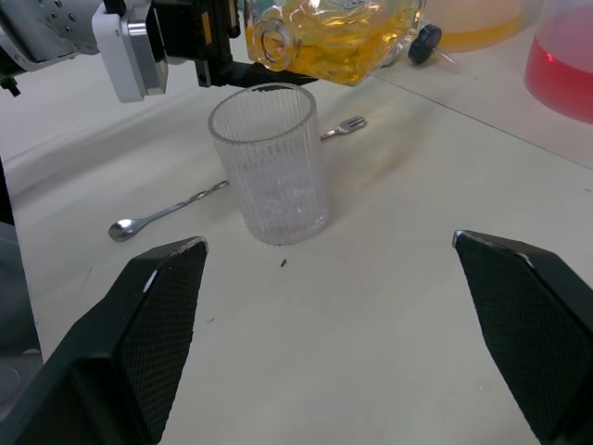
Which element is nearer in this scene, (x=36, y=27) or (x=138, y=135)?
(x=36, y=27)

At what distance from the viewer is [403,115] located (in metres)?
0.356

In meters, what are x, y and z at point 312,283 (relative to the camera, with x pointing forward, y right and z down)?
(0.245, 0.011, 0.042)

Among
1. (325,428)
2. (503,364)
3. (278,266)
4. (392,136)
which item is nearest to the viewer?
(503,364)

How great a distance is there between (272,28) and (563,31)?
0.828 ft

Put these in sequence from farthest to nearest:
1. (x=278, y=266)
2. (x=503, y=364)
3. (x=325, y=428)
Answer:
(x=278, y=266), (x=325, y=428), (x=503, y=364)

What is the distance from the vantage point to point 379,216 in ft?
0.900

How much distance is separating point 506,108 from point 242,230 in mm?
269

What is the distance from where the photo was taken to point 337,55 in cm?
21.7

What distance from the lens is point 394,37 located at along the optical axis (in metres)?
0.229

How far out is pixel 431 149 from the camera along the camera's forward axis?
315 mm

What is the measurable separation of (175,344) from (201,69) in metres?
0.235

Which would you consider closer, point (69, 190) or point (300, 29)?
point (300, 29)

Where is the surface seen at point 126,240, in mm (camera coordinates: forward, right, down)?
(295, -139, 16)

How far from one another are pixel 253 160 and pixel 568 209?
219mm

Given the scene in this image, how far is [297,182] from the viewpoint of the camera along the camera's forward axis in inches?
9.33

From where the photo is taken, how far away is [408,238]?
25.6cm

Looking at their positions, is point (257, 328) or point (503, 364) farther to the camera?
point (257, 328)

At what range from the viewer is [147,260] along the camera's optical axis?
77 millimetres

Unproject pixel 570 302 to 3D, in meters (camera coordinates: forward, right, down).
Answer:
(0.063, 0.048, 0.014)

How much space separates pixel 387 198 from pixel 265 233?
9.9 cm

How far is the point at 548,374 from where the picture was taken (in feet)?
0.218

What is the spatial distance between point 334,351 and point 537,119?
277 mm
